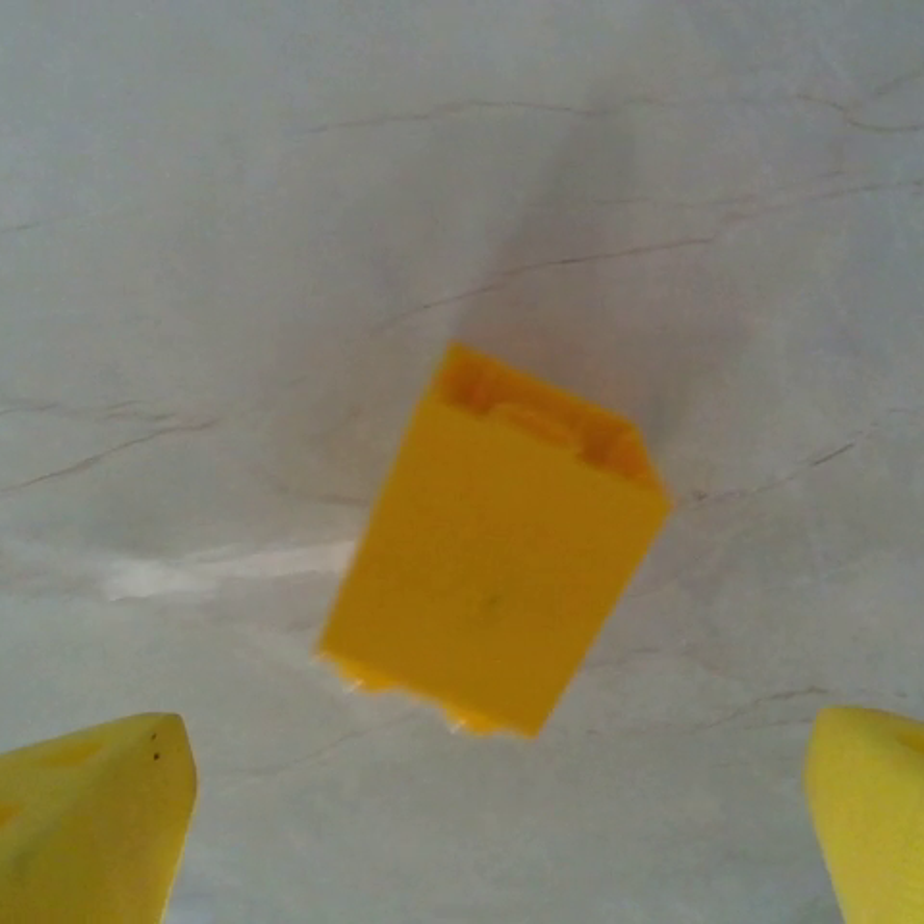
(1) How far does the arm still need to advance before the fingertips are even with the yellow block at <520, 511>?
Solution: The yellow block at <520, 511> is 11 millimeters ahead.
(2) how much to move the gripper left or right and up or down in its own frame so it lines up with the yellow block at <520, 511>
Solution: Shift 3 millimeters to the right and 27 millimeters up.
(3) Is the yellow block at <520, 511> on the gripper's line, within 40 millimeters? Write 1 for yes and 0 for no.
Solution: 1
